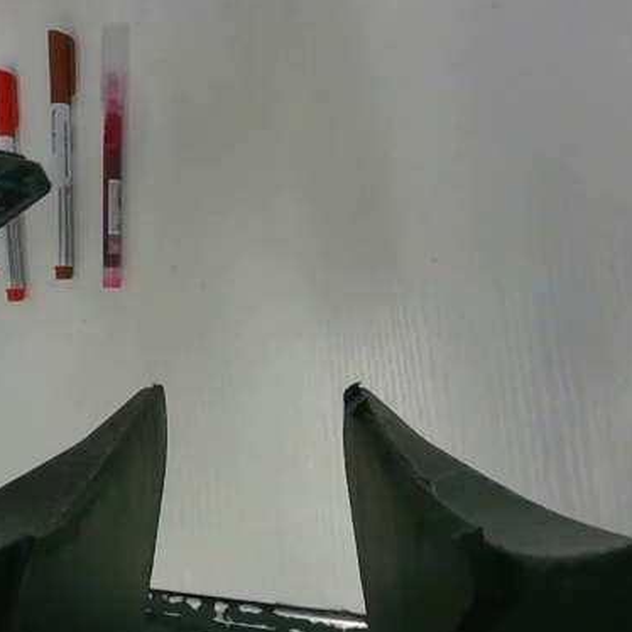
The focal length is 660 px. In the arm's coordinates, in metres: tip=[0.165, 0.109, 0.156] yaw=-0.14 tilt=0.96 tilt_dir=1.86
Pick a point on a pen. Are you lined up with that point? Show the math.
Pen: pixel (61, 44)
Spot straight below the gripper: (435, 348)
Offset right in the image ~ -0.209 m
Offset up in the image ~ 0.161 m
Image right, in the arm's axes = (cos(yaw), sin(yaw)) = (cos(-0.14), sin(-0.14)) = (0.990, -0.140)
Image up, in the arm's axes = (-sin(yaw), cos(yaw)) = (0.140, 0.990)
Move = offset right * image right + offset up * image up = -0.209 * (0.990, -0.140) + 0.161 * (0.140, 0.990) = (-0.184, 0.189) m
Goal = tip + move = (0.165, 0.109) + (-0.184, 0.189) = (-0.019, 0.298) m
Length of the move = sqrt((-0.184)**2 + 0.189**2) = 0.264 m
Lined up (within 0.02 m)? 0.264 >= 0.02, so no
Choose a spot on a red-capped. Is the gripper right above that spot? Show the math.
Red-capped: pixel (4, 83)
Spot straight below the gripper: (435, 348)
Offset right in the image ~ -0.257 m
Offset up in the image ~ 0.148 m
Image right, in the arm's axes = (cos(yaw), sin(yaw)) = (cos(-0.14), sin(-0.14)) = (0.990, -0.140)
Image up, in the arm's axes = (-sin(yaw), cos(yaw)) = (0.140, 0.990)
Move = offset right * image right + offset up * image up = -0.257 * (0.990, -0.140) + 0.148 * (0.140, 0.990) = (-0.234, 0.182) m
Goal = tip + move = (0.165, 0.109) + (-0.234, 0.182) = (-0.069, 0.291) m
Length of the move = sqrt((-0.234)**2 + 0.182**2) = 0.296 m
Lined up (within 0.02 m)? 0.296 >= 0.02, so no
